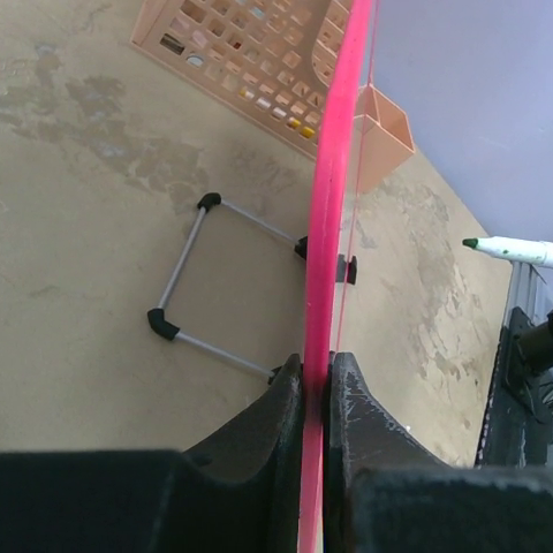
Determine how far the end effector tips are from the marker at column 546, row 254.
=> About 9.4 centimetres.
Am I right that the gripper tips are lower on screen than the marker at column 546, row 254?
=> Yes.
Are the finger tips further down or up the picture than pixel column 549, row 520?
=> Up.
